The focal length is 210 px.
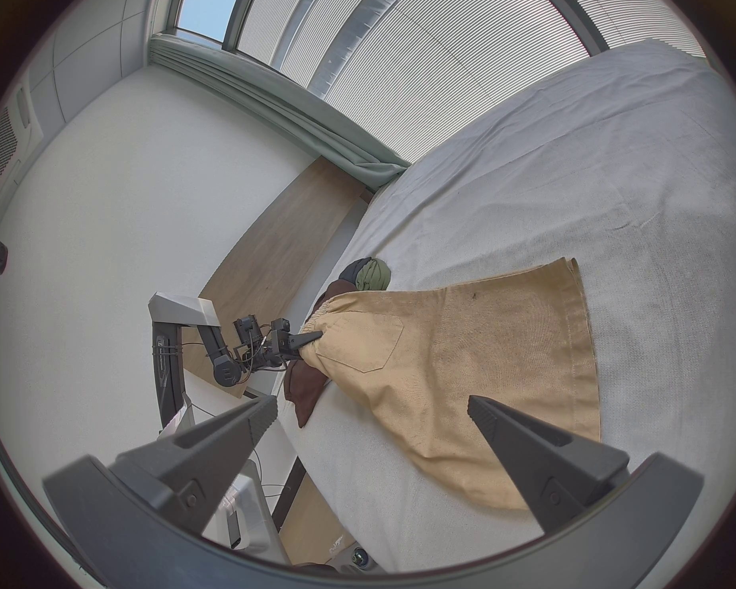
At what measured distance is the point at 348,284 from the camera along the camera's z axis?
629 mm

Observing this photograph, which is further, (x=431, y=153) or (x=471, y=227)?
(x=431, y=153)

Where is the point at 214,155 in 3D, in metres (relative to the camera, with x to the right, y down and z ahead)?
(-0.916, -0.823, 0.912)

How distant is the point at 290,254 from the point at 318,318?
29.35 inches

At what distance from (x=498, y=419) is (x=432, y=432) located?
18.3 centimetres

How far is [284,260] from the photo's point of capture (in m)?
1.01

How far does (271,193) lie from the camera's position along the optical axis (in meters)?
1.08

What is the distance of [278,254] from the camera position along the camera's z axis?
1001 mm

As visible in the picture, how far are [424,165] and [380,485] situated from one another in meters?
1.15

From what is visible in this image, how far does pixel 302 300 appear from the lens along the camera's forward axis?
104.4cm

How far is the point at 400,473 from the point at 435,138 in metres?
1.41

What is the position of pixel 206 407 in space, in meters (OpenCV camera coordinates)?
(-0.731, 0.508, 0.716)

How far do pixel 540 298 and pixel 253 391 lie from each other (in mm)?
1078

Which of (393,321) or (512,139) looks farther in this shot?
(512,139)

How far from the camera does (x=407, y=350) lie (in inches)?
11.97

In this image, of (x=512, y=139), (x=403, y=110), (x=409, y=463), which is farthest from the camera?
(x=403, y=110)

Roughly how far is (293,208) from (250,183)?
12.07 inches

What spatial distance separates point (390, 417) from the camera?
9.88 inches

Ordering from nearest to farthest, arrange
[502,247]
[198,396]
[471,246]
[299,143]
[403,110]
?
[502,247], [471,246], [198,396], [403,110], [299,143]

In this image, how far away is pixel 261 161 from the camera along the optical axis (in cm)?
106.7

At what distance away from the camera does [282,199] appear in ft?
3.48

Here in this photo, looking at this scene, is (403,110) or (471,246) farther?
(403,110)

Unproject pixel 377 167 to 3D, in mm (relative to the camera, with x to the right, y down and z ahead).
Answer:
(57, -782, 1153)
